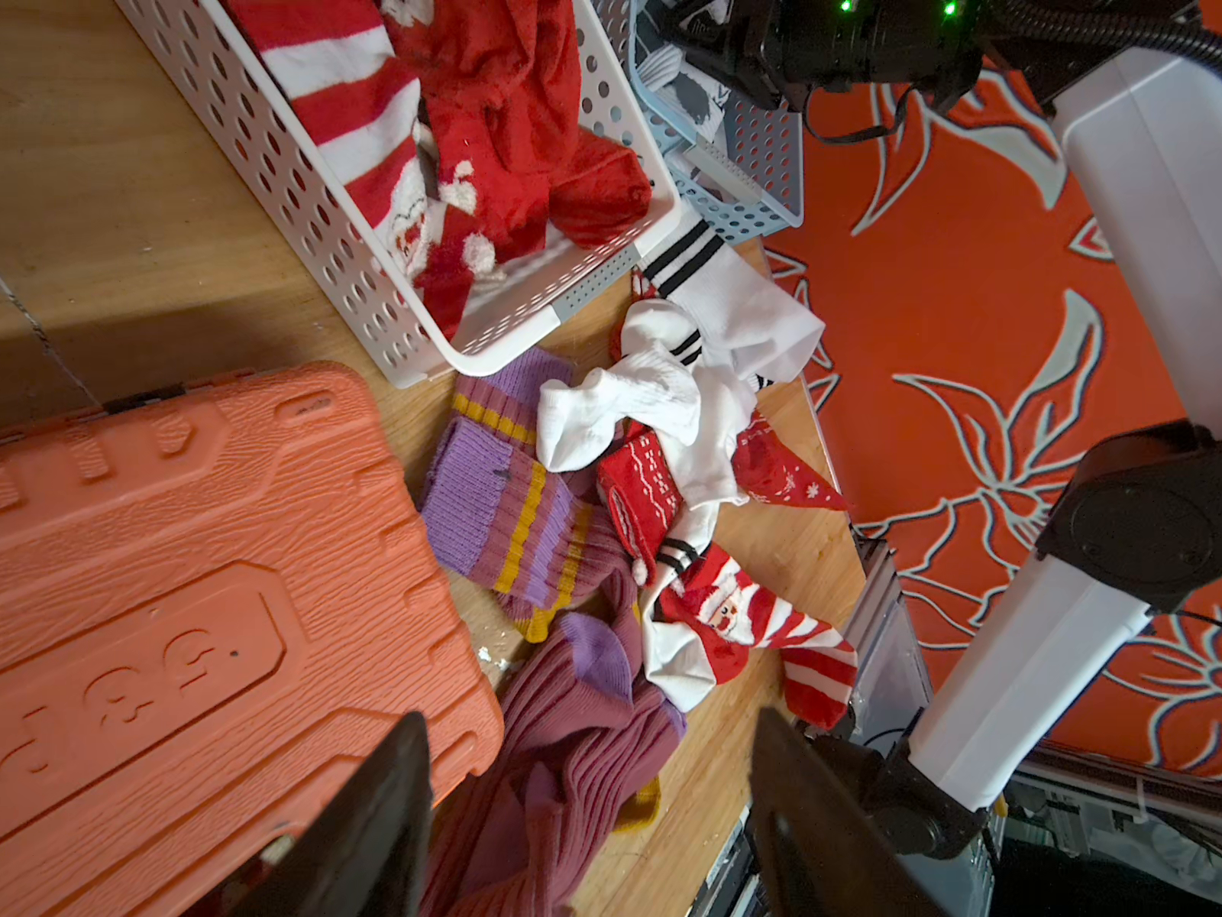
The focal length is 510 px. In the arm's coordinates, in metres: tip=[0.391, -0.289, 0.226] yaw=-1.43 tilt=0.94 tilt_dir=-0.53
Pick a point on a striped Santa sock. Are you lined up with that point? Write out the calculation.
Striped Santa sock: at (322, 43)
Spot straight below the gripper: (352, 645)
Error right in the picture ≈ -0.040 m
Error up in the picture ≈ 0.219 m
Picture right, in the arm's axes = (cos(yaw), sin(yaw)) = (cos(-1.43), sin(-1.43)) = (0.140, -0.990)
Picture up, in the arm's axes = (-sin(yaw), cos(yaw)) = (0.990, 0.140)
Move = error right × picture right + error up × picture up = -0.040 × (0.140, -0.990) + 0.219 × (0.990, 0.140) = (0.211, 0.070) m
Goal = tip + move = (0.391, -0.289) + (0.211, 0.070) = (0.602, -0.219) m
Length of the move = √(0.211² + 0.070²) = 0.222 m
Lined up (within 0.02 m)? 0.222 ≥ 0.02, so no
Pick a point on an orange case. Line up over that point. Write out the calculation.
Orange case: at (154, 619)
Spot straight below the gripper: (352, 645)
Error right in the picture ≈ -0.063 m
Error up in the picture ≈ 0.013 m
Picture right, in the arm's axes = (cos(yaw), sin(yaw)) = (cos(-1.43), sin(-1.43)) = (0.140, -0.990)
Picture up, in the arm's axes = (-sin(yaw), cos(yaw)) = (0.990, 0.140)
Move = error right × picture right + error up × picture up = -0.063 × (0.140, -0.990) + 0.013 × (0.990, 0.140) = (0.004, 0.064) m
Goal = tip + move = (0.391, -0.289) + (0.004, 0.064) = (0.395, -0.225) m
Length of the move = √(0.004² + 0.064²) = 0.064 m
Already lined up (within 0.02 m)? 0.064 ≥ 0.02, so no
